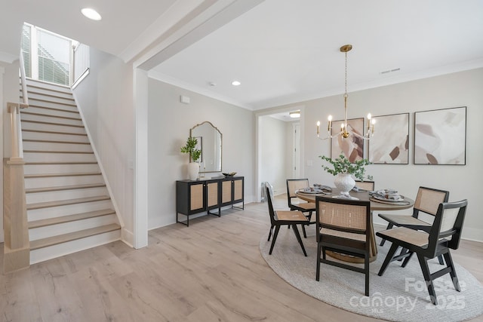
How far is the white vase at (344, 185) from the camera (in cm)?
259.4
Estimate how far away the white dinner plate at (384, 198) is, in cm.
237.1
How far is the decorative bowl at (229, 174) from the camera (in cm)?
471.1
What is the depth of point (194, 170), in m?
3.926
